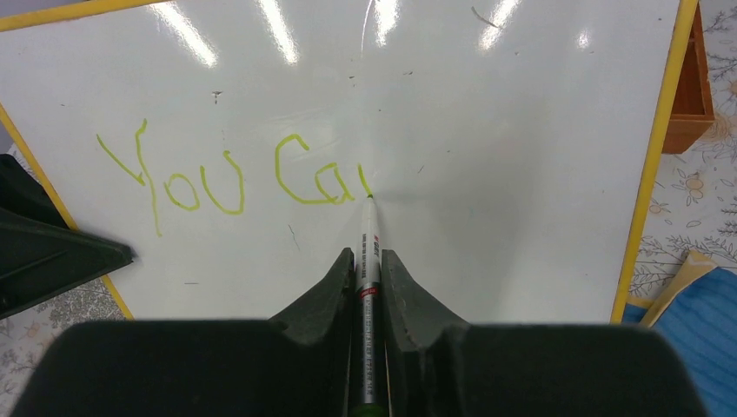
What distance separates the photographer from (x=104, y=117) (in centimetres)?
20.7

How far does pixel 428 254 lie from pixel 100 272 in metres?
0.214

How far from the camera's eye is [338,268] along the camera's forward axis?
0.389ft

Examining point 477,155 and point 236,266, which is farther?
point 236,266

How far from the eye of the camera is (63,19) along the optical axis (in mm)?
183

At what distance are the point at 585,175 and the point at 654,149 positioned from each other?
0.031 meters

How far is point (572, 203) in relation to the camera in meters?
0.192

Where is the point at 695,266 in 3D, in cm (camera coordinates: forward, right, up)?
(28.3, 24.7, -4.1)

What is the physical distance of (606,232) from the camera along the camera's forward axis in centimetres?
19.7

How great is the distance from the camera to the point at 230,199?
222mm

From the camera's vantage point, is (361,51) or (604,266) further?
(604,266)

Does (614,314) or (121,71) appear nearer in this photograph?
(121,71)

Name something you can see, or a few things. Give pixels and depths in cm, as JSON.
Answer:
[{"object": "white marker", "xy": [370, 230], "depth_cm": 16.6}]

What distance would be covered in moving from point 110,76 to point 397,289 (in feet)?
0.638

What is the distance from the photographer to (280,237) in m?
0.231

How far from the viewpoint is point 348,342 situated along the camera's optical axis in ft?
0.327

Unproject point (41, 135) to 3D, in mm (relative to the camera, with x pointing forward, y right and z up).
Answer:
(218, -194, 46)

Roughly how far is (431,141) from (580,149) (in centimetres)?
7.1
